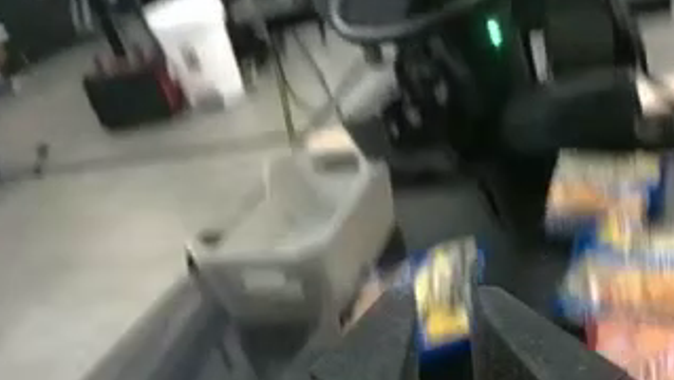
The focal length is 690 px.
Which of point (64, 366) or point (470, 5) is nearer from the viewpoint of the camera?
point (470, 5)

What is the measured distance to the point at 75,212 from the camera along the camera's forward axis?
3.36 meters

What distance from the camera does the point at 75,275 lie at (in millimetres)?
2768

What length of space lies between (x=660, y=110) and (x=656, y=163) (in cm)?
12.5

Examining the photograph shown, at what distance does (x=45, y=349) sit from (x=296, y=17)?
168.3cm

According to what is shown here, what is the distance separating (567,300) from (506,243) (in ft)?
0.42

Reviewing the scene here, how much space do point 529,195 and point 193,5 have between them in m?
3.88

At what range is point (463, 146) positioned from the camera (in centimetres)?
39.0

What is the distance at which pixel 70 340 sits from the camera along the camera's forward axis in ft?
7.69

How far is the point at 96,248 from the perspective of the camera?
293.2 cm

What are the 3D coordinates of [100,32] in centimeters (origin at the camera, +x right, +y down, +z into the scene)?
(-150.3, -100.6, 448.5)

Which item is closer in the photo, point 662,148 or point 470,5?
point 470,5

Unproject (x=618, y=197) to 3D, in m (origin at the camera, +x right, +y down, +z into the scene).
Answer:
(0.243, 0.006, 0.576)

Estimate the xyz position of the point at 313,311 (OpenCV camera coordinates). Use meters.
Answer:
(-0.019, 0.104, 0.586)

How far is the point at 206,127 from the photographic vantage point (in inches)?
154.32

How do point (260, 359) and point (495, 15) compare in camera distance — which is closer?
point (495, 15)

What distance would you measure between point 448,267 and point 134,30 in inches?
168.49

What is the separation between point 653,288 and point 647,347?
5.8 centimetres

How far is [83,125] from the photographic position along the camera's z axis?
457.7 cm

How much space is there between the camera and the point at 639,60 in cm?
64.2

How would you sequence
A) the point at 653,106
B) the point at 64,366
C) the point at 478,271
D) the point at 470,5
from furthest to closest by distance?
1. the point at 64,366
2. the point at 653,106
3. the point at 478,271
4. the point at 470,5

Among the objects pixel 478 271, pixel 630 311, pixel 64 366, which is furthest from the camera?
pixel 64 366

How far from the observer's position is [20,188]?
385.2cm
